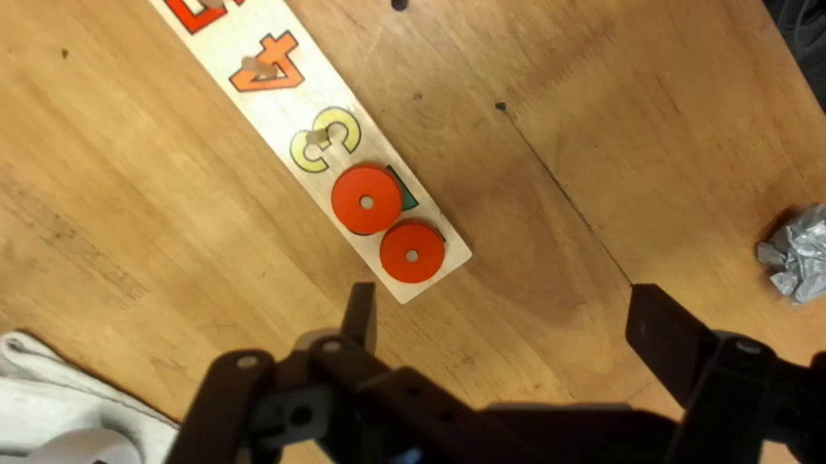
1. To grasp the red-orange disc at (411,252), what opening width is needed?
Approximately 36 millimetres.
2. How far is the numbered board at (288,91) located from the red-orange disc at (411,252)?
110 millimetres or so.
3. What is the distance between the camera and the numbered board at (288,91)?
257 millimetres, roughly.
